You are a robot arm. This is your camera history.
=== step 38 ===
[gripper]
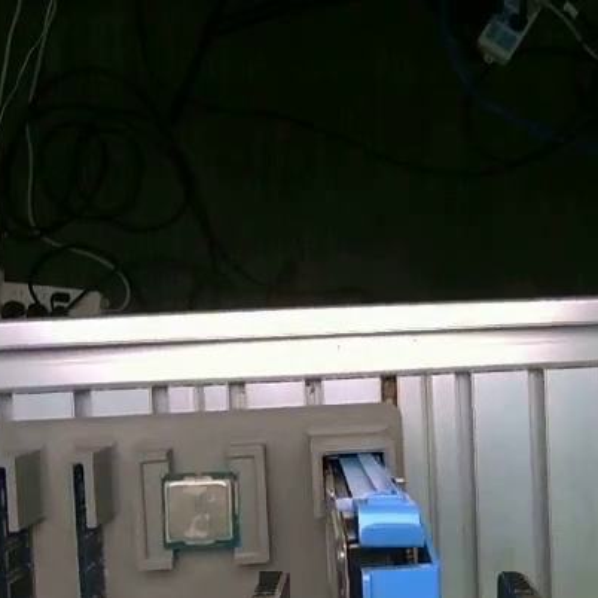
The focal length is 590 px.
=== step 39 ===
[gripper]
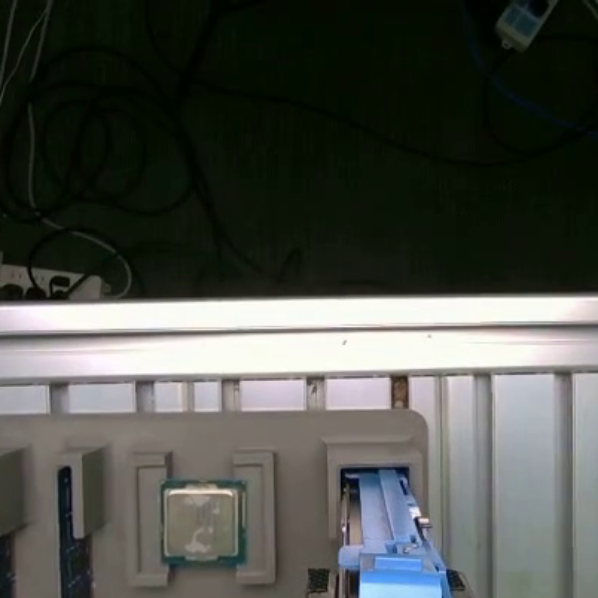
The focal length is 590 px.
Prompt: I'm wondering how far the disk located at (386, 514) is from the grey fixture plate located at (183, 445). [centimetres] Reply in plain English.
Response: Measured point to point, the grey fixture plate located at (183, 445) and the disk located at (386, 514) are 12.2 centimetres apart.

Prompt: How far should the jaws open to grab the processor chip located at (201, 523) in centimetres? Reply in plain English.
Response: Side to side, the width of the processor chip located at (201, 523) is about 3.6 centimetres.

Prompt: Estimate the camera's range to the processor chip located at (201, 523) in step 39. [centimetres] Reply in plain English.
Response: Relative to the camera, the processor chip located at (201, 523) in step 39 sits at a depth of 25.7 centimetres.

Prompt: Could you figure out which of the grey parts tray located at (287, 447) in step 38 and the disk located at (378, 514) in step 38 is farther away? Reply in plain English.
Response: Depth comparison of the grey parts tray located at (287, 447) in step 38 and the disk located at (378, 514) in step 38: the farther is the grey parts tray.

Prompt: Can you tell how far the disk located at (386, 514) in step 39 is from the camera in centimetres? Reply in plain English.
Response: The disk located at (386, 514) in step 39 lies at roughly 18.0 centimetres from the camera.

